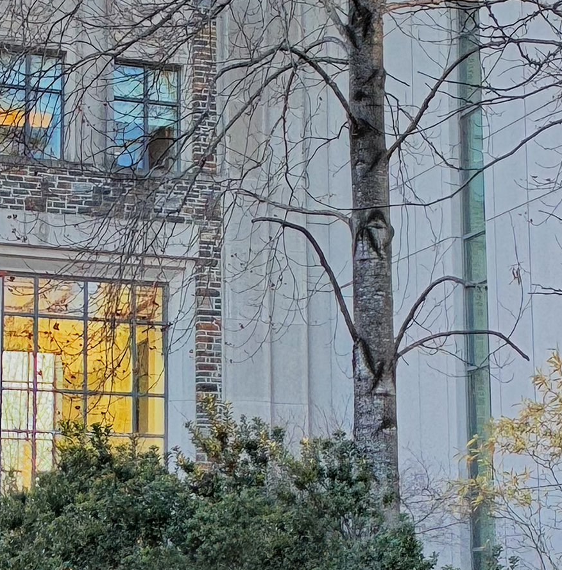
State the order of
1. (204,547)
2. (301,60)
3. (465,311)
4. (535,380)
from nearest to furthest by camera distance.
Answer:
(204,547) < (301,60) < (535,380) < (465,311)

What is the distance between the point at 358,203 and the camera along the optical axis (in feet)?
32.0

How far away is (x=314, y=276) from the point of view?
22551 millimetres

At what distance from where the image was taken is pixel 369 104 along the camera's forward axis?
31.6 feet

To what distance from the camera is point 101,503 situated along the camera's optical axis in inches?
279

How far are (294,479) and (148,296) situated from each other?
8.91 metres

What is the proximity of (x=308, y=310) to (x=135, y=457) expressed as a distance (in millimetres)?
14866

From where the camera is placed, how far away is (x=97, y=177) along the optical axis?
13122 mm

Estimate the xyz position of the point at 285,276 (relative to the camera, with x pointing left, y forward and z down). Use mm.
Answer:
(-60, 22822, -129)

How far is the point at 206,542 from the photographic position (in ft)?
21.9

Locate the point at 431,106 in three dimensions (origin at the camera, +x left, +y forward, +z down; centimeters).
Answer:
(-216, 2080, -259)

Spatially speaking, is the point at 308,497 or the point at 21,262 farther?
the point at 21,262

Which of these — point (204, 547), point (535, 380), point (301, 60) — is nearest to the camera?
point (204, 547)

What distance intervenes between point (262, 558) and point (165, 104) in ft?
24.1

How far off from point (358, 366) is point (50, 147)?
12.4 m

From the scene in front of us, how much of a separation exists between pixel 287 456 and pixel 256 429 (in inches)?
28.0

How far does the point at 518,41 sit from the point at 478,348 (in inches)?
538

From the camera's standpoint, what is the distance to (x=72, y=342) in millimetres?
21277

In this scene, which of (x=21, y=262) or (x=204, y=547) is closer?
(x=204, y=547)

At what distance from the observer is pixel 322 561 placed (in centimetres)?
686

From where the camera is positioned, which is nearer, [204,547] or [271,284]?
[204,547]

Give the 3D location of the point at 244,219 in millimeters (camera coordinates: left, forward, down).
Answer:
(580, 22476, -1043)

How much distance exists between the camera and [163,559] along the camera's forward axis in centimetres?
672
